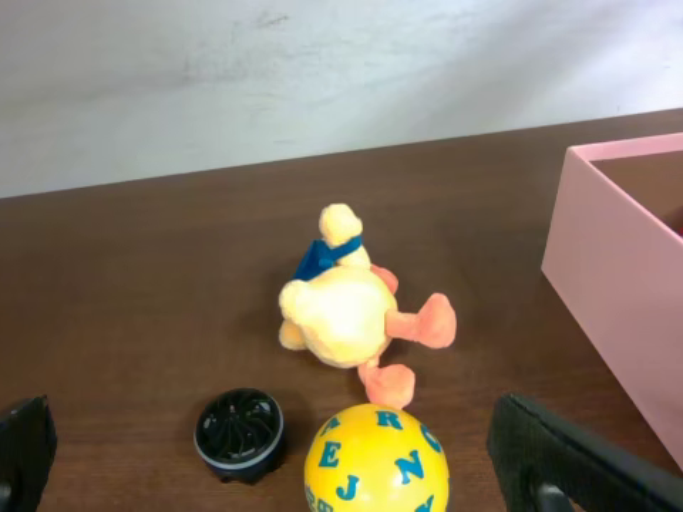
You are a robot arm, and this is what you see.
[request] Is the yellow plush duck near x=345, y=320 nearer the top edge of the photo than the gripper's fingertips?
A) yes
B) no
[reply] A
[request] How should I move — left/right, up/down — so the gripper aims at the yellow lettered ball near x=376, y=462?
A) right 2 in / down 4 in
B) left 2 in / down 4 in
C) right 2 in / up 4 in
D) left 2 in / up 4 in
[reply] A
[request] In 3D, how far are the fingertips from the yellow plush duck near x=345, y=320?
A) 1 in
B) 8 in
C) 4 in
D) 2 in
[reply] B
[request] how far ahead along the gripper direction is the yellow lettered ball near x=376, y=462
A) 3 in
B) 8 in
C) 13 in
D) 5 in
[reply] A
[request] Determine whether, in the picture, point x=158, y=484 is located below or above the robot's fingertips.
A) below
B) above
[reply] A
